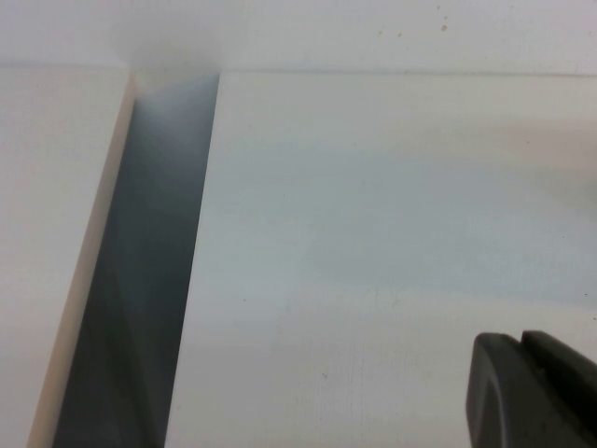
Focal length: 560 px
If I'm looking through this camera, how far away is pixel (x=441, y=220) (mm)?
388 mm.
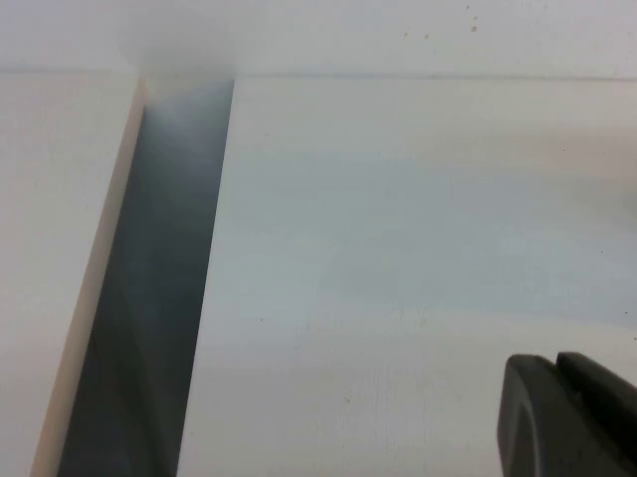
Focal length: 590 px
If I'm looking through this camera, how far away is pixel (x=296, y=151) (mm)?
462 mm.
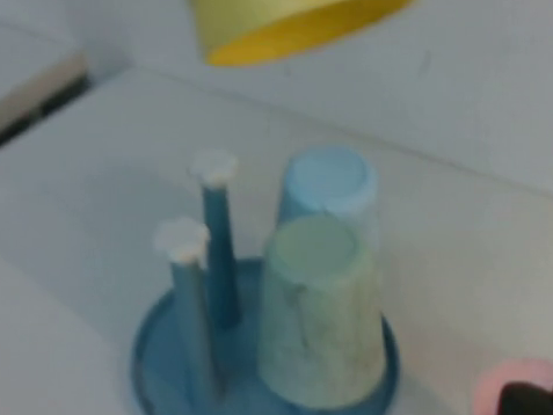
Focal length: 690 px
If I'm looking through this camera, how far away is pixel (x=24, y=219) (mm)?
636 mm.
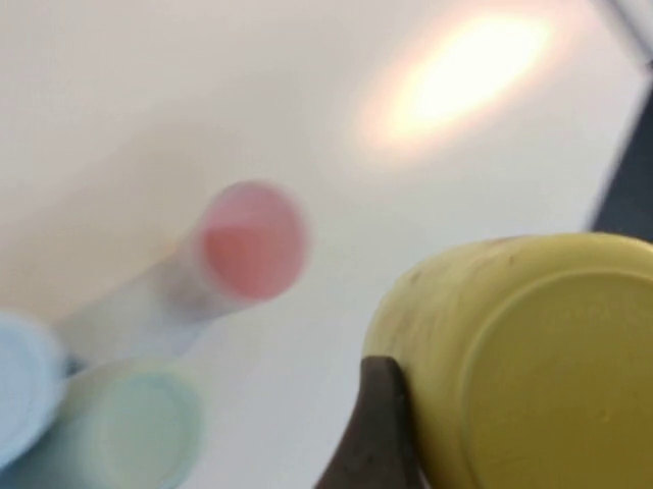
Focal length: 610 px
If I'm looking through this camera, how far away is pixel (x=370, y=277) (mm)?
549 mm.
